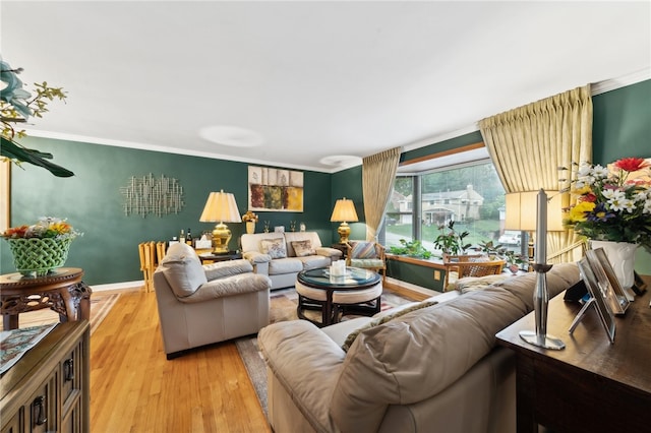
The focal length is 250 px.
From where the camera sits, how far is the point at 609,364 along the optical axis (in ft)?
1.93

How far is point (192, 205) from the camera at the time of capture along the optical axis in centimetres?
450

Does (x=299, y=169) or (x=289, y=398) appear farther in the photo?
(x=299, y=169)

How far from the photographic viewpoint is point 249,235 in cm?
446

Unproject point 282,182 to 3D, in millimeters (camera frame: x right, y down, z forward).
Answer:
(-938, -739, 5359)

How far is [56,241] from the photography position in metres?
1.58

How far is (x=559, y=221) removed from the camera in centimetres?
193

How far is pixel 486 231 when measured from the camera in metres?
3.56

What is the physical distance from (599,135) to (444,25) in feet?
6.28

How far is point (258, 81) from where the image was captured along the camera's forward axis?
220 cm

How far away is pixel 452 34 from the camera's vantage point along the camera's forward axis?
5.26ft

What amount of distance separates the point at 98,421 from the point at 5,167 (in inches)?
158

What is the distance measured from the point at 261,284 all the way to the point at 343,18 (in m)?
2.14

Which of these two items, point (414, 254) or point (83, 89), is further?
point (414, 254)

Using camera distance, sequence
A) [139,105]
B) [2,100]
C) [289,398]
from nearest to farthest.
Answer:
[2,100], [289,398], [139,105]

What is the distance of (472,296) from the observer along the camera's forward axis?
1.02 metres

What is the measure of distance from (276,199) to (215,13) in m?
3.94

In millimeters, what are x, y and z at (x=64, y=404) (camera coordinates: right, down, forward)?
(-873, 628, 826)

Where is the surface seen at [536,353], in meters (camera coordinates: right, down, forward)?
(0.55, 0.36, 0.64)

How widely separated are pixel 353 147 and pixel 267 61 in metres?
2.48

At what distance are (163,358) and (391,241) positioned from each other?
12.6 ft

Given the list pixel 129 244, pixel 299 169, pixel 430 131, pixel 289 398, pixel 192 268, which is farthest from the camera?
pixel 299 169

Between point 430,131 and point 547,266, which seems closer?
point 547,266
